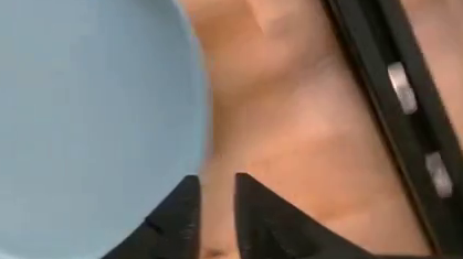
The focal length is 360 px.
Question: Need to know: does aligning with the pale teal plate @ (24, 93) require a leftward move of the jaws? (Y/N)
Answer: Y.

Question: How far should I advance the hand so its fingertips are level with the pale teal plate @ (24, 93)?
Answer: Around 3.7 in forward.

